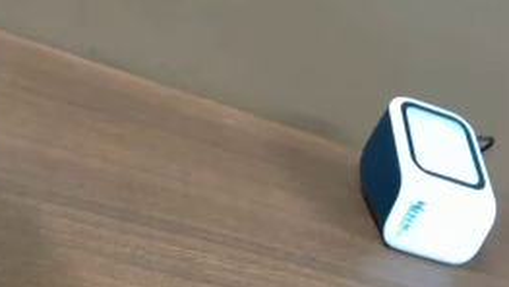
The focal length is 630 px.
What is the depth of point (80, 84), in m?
0.557
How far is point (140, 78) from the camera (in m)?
0.615
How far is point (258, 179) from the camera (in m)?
0.528
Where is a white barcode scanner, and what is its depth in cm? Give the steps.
Pixel: (430, 198)
Opposite edges: (363, 159), (495, 203)
Size in pixels = √((495 − 363)² + (203 − 159)²) = 139 px
Real size ≈ 11.4 cm
Depth = focal length × real size / size in pixels = 630 × 11.4 / 139 = 51.7 cm
